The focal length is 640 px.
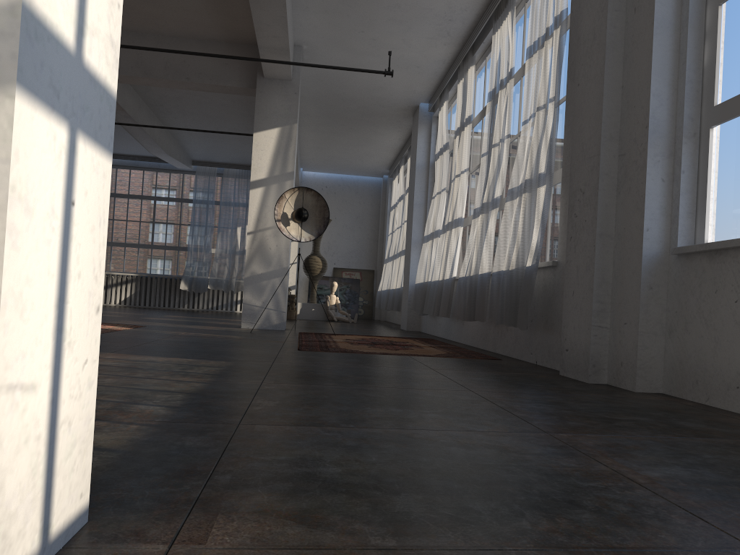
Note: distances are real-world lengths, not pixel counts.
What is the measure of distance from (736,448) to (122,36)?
29.9 ft

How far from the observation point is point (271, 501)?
1375 mm

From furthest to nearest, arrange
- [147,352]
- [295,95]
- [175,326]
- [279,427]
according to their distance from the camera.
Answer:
[295,95] → [175,326] → [147,352] → [279,427]

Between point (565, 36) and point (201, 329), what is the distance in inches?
209

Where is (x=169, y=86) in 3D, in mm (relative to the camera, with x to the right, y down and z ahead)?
(-3240, -2916, 9095)

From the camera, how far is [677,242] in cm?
377

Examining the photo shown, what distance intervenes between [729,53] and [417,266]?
783cm

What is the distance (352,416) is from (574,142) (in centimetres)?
305

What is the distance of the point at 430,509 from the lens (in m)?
1.38

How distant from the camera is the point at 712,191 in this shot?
380 centimetres

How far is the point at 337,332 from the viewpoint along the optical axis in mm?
9013

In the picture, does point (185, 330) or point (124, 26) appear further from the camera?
point (124, 26)

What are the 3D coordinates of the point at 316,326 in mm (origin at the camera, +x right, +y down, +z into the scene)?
(-1374, 590, 10850)

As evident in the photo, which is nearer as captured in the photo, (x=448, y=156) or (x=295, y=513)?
(x=295, y=513)

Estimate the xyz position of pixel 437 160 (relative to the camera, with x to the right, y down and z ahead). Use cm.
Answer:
(66, -214, 1047)

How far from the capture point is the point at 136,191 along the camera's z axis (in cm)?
1710

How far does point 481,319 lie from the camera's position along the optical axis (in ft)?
21.4

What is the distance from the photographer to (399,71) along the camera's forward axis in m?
9.70

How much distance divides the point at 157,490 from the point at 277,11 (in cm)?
639

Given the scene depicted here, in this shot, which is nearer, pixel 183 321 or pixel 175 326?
pixel 175 326

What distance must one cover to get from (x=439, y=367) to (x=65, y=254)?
12.5 ft

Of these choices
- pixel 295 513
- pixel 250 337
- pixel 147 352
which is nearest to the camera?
pixel 295 513

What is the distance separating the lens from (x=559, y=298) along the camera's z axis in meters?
5.04
